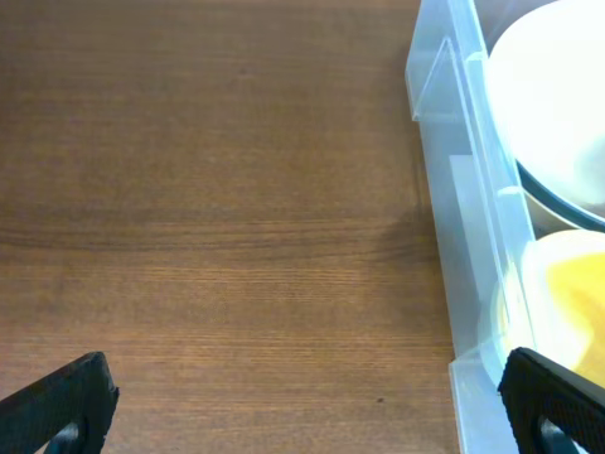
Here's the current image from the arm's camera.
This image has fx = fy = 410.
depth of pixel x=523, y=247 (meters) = 0.172
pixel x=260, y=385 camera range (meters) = 0.268
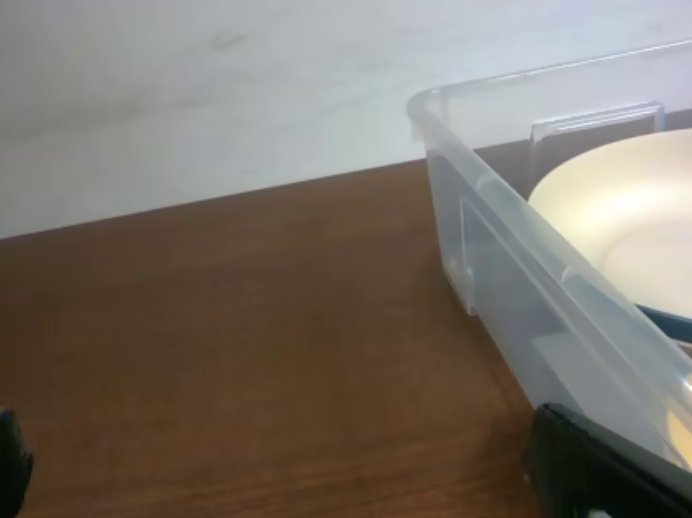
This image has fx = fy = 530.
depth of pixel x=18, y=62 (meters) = 0.517
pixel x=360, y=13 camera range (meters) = 0.548
